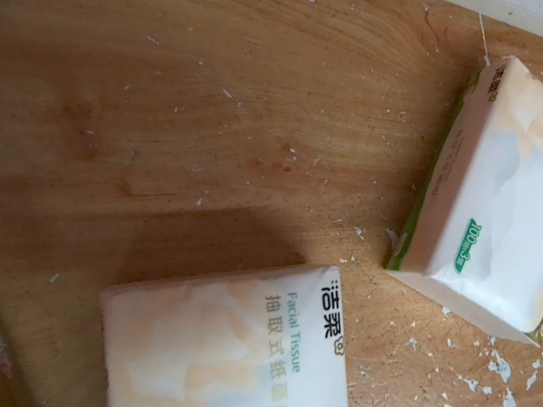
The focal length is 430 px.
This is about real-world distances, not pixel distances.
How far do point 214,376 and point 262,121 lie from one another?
0.407 ft

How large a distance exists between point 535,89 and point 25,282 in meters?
0.262

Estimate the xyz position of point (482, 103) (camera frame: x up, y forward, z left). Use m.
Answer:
(0.054, 0.226, -0.119)

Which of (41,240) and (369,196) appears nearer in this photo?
(41,240)

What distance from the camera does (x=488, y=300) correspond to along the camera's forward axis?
197 mm

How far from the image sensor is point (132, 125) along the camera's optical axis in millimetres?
228

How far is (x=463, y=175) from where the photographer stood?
209mm

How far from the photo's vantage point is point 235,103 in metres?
0.238

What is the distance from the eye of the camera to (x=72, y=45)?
227mm

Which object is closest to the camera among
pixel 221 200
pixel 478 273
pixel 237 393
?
pixel 237 393

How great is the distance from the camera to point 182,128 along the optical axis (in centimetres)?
23.2

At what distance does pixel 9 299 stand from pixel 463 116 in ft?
0.773

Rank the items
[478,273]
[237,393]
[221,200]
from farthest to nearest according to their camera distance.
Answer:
[221,200]
[478,273]
[237,393]

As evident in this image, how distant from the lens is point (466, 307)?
21.8cm

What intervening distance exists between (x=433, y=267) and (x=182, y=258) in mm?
121

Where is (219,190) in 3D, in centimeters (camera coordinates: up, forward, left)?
(0.6, 23.2, 2.2)

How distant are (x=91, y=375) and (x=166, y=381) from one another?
60mm

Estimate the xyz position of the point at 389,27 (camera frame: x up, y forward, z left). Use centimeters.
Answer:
(10.2, 26.3, -7.4)

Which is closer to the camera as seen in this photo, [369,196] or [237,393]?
[237,393]

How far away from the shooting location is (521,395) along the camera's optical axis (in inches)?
10.05

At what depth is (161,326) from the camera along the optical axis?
170 millimetres

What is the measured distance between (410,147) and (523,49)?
12.7 centimetres

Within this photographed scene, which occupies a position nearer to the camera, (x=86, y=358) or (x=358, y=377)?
(x=86, y=358)
